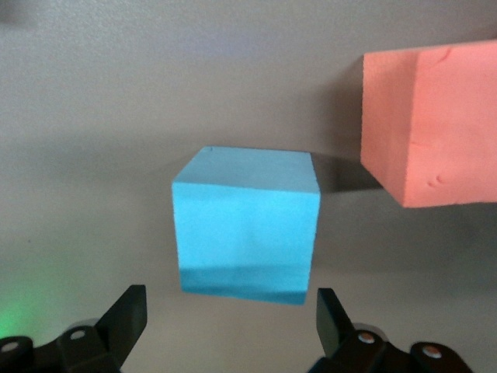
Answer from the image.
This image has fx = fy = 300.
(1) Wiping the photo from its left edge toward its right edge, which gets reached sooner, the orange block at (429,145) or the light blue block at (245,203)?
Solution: the light blue block
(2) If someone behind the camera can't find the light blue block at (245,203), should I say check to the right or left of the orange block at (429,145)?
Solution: left
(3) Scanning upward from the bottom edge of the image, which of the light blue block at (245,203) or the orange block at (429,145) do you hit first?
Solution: the light blue block
